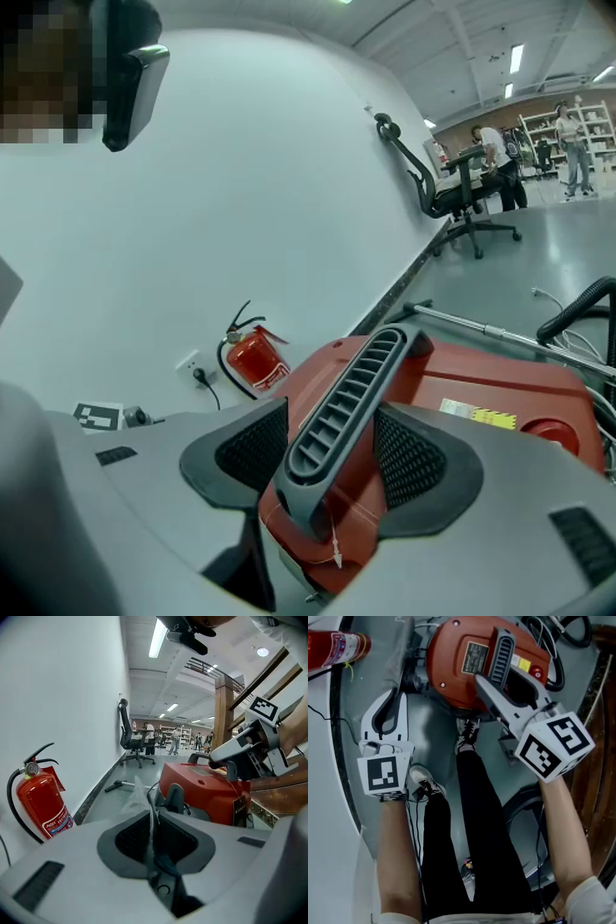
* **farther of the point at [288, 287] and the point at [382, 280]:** the point at [382, 280]
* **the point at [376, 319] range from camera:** 88.7 cm
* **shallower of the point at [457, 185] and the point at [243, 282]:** the point at [243, 282]
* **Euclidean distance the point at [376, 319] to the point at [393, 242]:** 49.9 cm
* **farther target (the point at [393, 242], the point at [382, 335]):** the point at [393, 242]
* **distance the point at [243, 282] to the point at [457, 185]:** 127.8 cm
